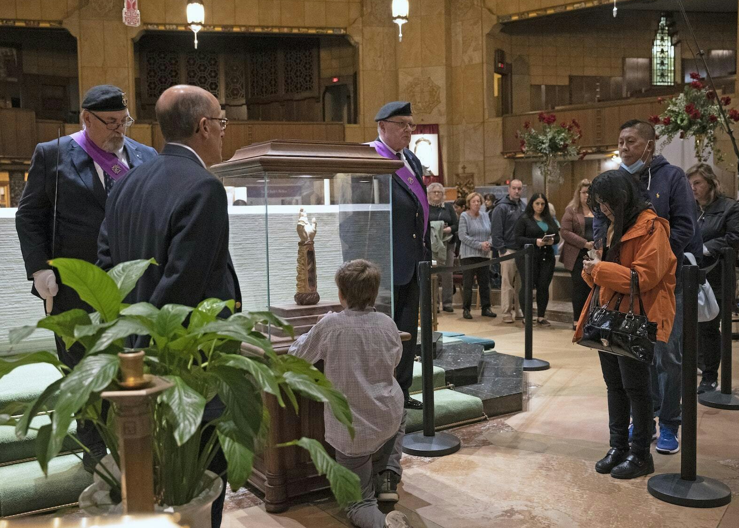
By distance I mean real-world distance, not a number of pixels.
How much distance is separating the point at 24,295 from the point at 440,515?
8.83 feet

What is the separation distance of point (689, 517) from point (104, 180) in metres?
2.81

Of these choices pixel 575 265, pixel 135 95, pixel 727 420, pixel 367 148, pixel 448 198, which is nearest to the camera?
pixel 367 148

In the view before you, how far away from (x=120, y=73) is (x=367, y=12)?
5203mm

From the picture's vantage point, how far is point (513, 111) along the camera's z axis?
55.2 feet

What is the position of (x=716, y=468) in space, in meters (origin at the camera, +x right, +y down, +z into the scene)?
(1.73, 1.02, 3.59)

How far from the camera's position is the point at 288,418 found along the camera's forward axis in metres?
3.28

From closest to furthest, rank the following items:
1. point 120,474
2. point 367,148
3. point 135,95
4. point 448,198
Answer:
point 120,474
point 367,148
point 448,198
point 135,95

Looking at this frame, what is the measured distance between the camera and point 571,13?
14.5 meters

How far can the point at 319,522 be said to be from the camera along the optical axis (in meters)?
3.05

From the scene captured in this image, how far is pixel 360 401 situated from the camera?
9.40 feet

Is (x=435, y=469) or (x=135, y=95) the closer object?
(x=435, y=469)

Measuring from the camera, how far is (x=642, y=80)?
57.2 feet

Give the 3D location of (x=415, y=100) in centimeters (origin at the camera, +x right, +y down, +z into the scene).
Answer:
(97, -345, 1523)

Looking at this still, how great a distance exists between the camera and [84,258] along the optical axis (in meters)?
2.96

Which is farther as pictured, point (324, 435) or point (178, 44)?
point (178, 44)

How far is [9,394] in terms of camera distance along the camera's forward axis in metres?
3.52

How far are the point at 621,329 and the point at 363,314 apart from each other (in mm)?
1179

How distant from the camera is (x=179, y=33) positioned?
15.8 m

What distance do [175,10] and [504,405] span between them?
12.5 metres

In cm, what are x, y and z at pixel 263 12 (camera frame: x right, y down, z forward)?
(-220, -524, 1498)

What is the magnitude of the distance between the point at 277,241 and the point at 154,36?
14.5 meters

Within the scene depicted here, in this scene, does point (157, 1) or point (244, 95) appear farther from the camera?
point (244, 95)
